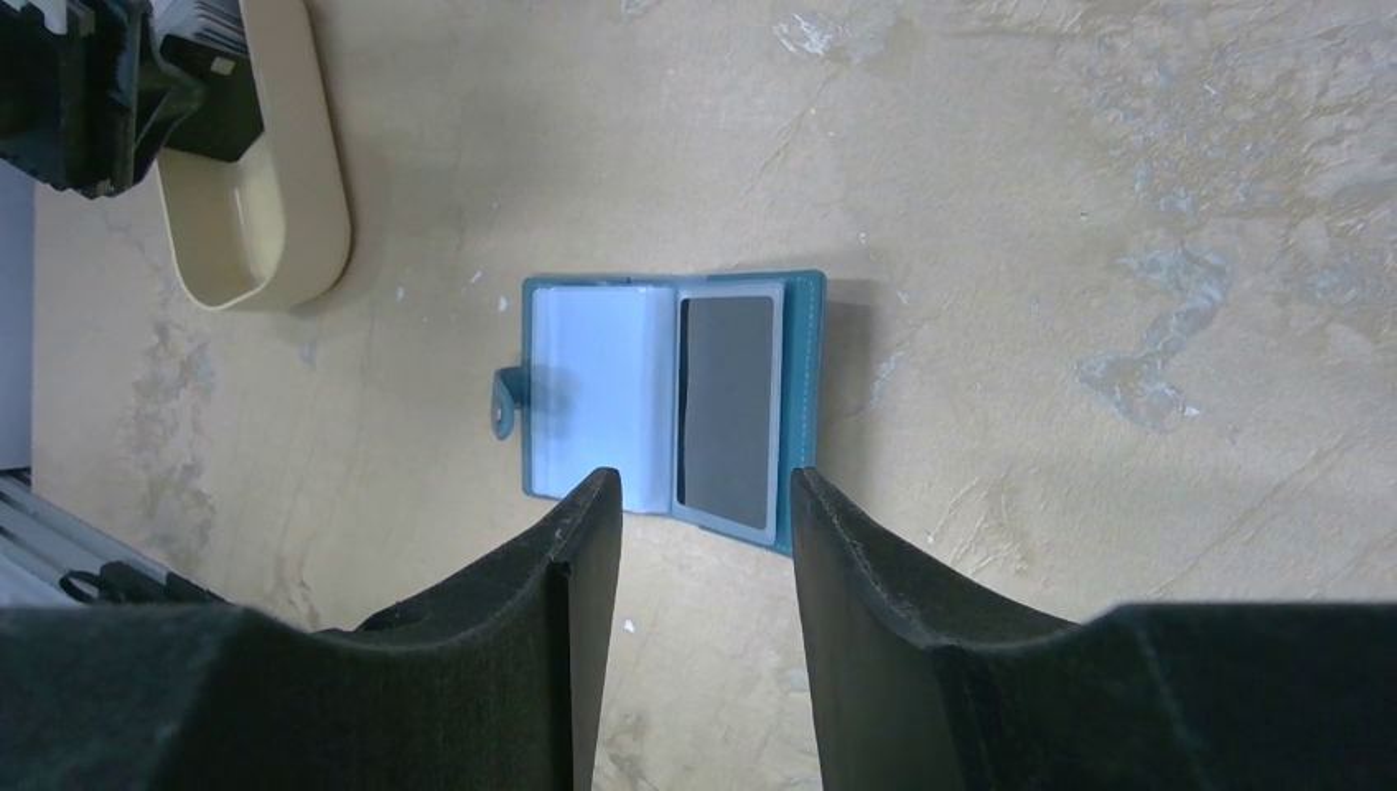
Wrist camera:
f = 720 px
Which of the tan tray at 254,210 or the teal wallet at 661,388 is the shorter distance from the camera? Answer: The teal wallet
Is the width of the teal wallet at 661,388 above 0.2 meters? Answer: No
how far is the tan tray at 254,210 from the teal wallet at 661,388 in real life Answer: Around 30.0 centimeters
